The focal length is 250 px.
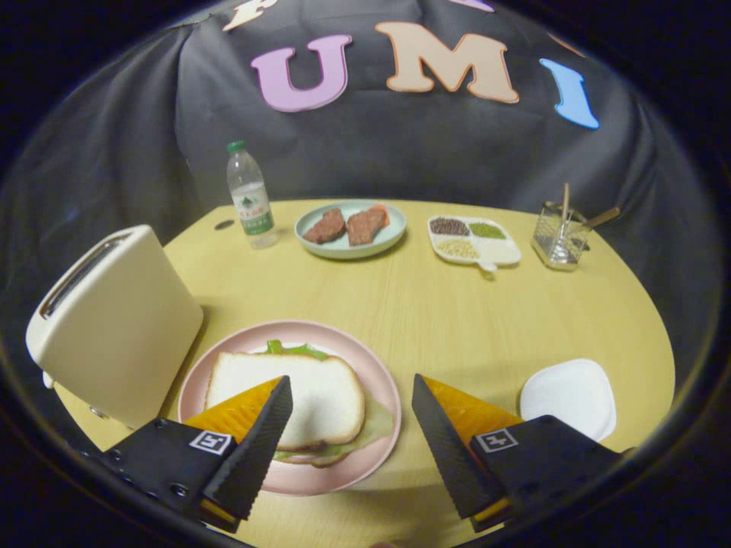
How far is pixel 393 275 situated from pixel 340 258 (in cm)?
9.5

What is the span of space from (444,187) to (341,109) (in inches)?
14.72

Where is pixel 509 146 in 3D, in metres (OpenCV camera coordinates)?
(0.377, -0.388, 0.493)

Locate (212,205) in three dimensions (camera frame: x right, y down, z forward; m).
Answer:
(-0.540, -0.287, 0.736)

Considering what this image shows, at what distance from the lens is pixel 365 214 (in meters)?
0.487

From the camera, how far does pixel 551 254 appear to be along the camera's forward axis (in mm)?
353

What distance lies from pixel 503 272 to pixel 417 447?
0.316m

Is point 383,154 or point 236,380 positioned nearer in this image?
point 236,380

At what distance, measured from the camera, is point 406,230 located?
1.572 feet

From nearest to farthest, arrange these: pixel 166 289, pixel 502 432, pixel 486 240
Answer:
pixel 502 432 → pixel 166 289 → pixel 486 240

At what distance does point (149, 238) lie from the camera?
0.183m

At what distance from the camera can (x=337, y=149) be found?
612mm

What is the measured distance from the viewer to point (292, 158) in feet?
2.104

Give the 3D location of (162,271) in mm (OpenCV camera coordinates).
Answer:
(-221, -6, 207)

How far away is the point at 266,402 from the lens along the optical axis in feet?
0.331

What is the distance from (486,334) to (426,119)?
58.4 centimetres

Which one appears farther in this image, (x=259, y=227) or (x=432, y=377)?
(x=259, y=227)

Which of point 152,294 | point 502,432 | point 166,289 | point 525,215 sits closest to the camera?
point 502,432

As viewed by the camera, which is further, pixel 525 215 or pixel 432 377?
pixel 525 215

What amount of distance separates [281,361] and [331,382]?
0.057 metres

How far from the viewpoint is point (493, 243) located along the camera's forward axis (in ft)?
1.334

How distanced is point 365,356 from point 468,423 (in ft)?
0.480

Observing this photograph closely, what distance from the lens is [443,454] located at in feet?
0.242
